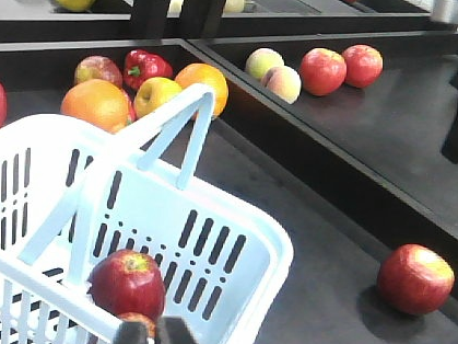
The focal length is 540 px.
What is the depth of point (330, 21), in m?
1.305
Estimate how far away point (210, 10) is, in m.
1.004
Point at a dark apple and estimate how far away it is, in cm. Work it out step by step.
Position in the image: (415, 278)
Edges: (391, 304), (438, 256)
Apparent span = sqrt((438 - 391)^2 + (304 - 256)^2) = 67 px
Actual span: about 7.6 cm
Depth = focal length * actual span / apparent span = 540 * 7.6 / 67 = 61.3 cm
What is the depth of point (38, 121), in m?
0.493
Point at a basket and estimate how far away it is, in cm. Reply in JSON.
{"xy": [36, 199], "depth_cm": 53.7}
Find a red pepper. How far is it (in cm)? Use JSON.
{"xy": [143, 65], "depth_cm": 88.7}
